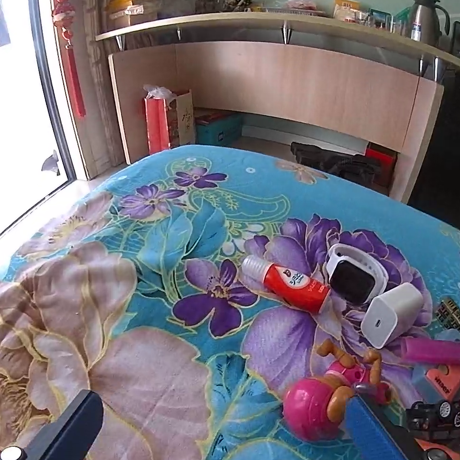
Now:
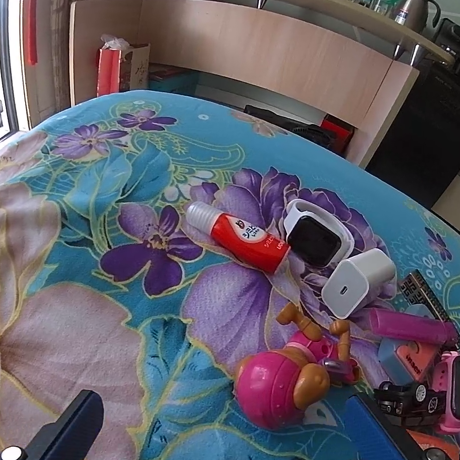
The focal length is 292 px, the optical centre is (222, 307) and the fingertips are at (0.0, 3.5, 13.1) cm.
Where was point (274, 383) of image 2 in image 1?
[311, 402]
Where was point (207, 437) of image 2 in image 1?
[260, 448]
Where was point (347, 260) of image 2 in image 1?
[379, 297]
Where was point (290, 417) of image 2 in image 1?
[327, 430]
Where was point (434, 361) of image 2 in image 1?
out of view
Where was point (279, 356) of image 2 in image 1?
[316, 381]
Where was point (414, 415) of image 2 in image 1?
[441, 429]
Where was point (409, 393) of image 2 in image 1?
[434, 409]
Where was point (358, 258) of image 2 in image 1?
[389, 294]
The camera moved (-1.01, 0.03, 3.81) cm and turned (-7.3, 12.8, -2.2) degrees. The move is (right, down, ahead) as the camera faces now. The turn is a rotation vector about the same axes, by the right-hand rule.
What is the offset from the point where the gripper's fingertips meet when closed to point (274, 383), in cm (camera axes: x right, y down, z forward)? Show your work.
Same point in image 1: (311, 402)
Lens distortion: too large to triangulate
Estimated depth ≈ 11.9 cm
Right of the camera = (x - centre x) × depth / focal length = (274 - 222) × 11.9 / 292 = 2.1 cm
Down from the camera = (y - centre y) × depth / focal length = (383 - 307) × 11.9 / 292 = 3.1 cm
Offset = (right, down, depth) - fingertips = (2.1, 3.1, 11.9) - (0.0, 3.5, 13.1) = (2.1, -0.4, -1.2) cm
Between the fingers? maybe
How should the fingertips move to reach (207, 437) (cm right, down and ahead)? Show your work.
Same point in image 1: (260, 448)
Lens distortion: too large to triangulate
Estimated depth ≈ 13.3 cm
Right of the camera ≈ -0.7 cm
Down from the camera ≈ 6.4 cm
Offset = (right, down, depth) - fingertips = (-0.7, 6.4, 13.3) - (0.0, 3.5, 13.1) = (-0.7, 2.9, 0.2) cm
Between the fingers? no
